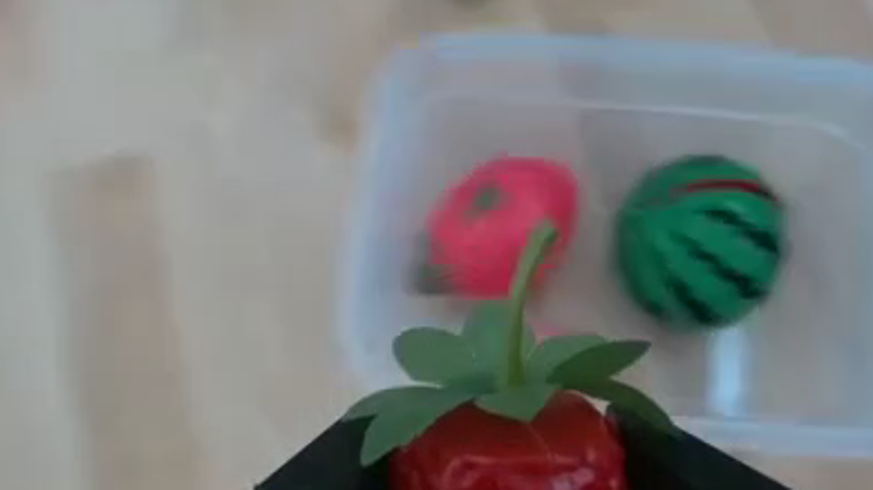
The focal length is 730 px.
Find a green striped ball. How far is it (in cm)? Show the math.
Location: (701, 211)
Edges: (700, 157), (700, 327)
Size in pixels = 327 - 157 = 170 px
Real size ≈ 6.0 cm
Distance from the camera = focal length · real size / size in pixels = 730 · 6.0 / 170 = 25.8 cm
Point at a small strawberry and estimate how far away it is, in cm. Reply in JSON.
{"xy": [498, 441], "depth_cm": 9.0}
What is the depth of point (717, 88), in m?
0.239
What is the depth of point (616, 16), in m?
0.329
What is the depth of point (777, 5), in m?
0.324
